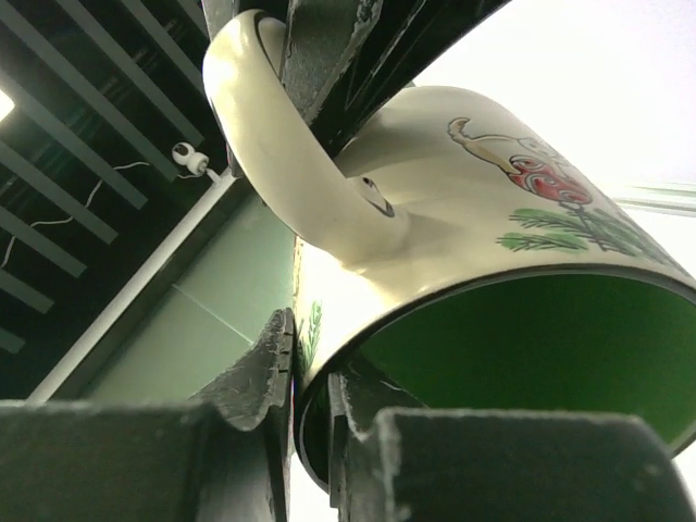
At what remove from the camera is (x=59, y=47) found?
134.5 cm

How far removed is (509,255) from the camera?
0.088m

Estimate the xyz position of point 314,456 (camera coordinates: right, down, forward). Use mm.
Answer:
(-8, 46, 110)

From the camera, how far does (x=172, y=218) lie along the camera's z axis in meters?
1.581

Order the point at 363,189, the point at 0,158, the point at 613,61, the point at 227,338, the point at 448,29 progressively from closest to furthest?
the point at 363,189
the point at 448,29
the point at 613,61
the point at 227,338
the point at 0,158

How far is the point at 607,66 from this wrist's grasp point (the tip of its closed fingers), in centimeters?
60.3

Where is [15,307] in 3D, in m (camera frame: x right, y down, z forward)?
(-1.066, 0.148, 1.421)

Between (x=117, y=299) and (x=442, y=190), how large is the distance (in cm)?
156.9

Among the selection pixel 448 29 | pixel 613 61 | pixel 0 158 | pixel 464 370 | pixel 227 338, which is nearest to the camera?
pixel 448 29

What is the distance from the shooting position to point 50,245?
1443 mm

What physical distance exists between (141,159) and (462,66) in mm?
1189

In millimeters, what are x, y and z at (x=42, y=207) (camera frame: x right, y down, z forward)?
(-963, -170, 1409)

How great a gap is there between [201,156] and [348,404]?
5.403 feet

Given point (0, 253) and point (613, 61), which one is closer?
point (613, 61)

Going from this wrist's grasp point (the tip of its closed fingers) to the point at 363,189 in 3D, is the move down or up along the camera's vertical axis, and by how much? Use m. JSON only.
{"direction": "up", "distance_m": 0.035}

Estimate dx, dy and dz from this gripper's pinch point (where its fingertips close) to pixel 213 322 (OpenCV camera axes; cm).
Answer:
(-35.1, 14.5, 108.7)

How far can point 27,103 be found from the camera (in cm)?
133.3

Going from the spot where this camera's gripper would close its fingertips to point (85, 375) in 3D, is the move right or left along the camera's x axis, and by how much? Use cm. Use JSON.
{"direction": "left", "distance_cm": 78.9}

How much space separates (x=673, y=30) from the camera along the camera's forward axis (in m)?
0.508

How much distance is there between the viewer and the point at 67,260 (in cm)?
147.9

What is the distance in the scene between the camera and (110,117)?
1459 millimetres

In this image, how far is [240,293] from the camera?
1.256 m

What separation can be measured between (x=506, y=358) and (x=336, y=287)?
87 mm

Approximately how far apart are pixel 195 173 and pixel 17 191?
0.543 m

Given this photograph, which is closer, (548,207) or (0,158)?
(548,207)

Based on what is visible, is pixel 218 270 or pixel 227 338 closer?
pixel 227 338

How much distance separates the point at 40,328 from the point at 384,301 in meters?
1.720
